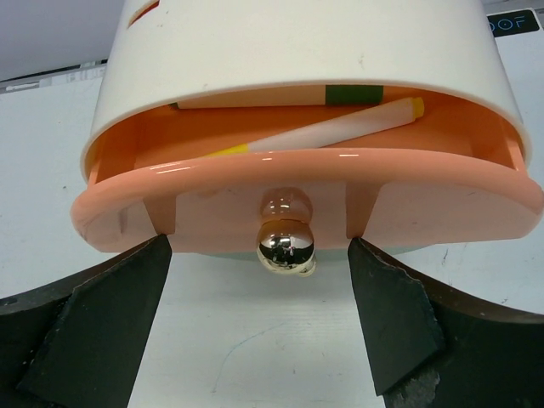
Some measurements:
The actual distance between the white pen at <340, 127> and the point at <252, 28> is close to 0.065 m.
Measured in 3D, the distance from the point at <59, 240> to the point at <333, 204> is 0.384 m.
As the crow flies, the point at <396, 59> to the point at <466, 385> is 0.091 m.
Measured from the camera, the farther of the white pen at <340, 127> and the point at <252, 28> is the white pen at <340, 127>.
